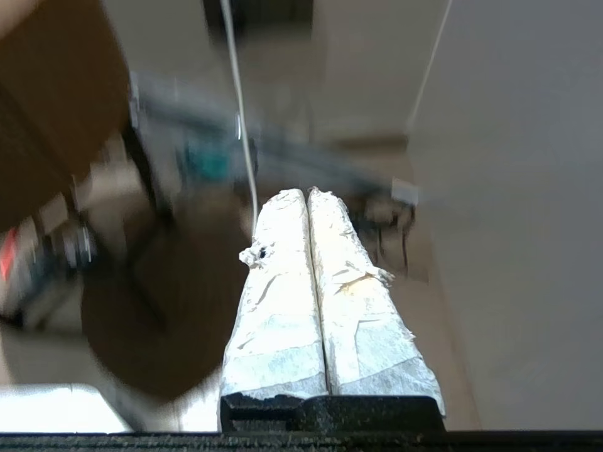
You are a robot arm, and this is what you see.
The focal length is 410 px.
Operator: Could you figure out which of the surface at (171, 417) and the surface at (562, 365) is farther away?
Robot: the surface at (171, 417)
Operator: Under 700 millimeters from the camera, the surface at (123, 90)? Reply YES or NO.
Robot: YES
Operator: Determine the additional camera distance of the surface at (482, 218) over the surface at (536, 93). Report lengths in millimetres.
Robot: around 150 millimeters
